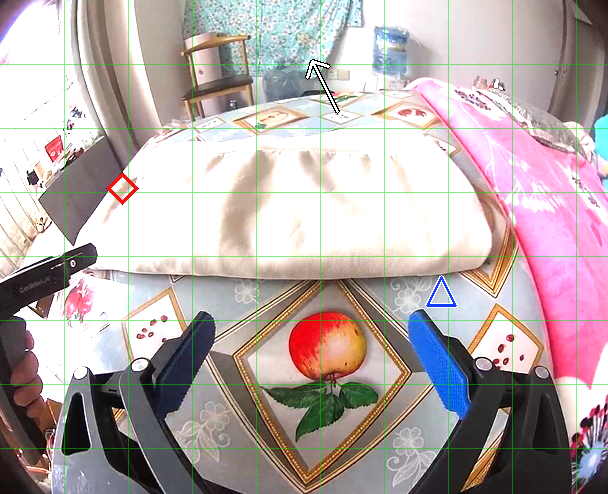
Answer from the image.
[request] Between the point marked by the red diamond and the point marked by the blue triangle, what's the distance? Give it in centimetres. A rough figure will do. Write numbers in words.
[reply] forty-three centimetres
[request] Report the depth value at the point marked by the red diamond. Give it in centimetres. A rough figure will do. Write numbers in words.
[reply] twenty-nine centimetres
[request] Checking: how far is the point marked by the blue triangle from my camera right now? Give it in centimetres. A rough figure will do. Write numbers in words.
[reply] eighteen centimetres
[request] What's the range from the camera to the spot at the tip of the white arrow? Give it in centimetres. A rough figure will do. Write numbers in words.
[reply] one hundred forty-two centimetres
